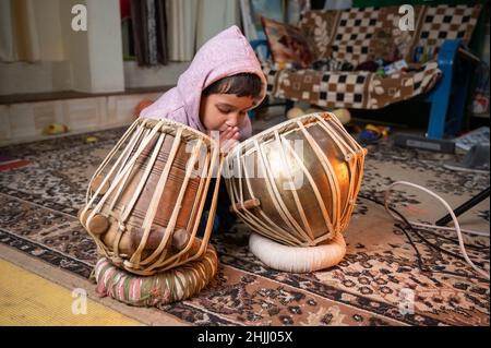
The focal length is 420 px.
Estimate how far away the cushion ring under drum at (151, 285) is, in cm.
82.7
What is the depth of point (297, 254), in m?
0.971
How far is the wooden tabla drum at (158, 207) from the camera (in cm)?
81.2
